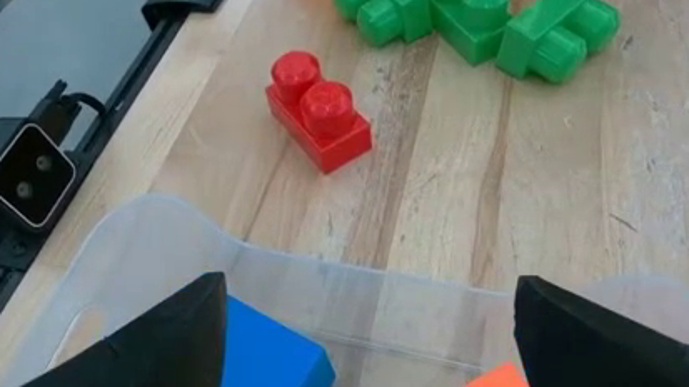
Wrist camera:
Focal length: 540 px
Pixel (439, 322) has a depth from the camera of 9in.
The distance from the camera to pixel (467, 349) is 9in.
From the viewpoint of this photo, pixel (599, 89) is 12in away.
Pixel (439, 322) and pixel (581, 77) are 7in apart.
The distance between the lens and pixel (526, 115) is 12in.
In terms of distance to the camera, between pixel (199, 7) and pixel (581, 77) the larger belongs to pixel (199, 7).
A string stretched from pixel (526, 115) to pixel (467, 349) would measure 5in.
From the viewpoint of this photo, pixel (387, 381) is 9in away.
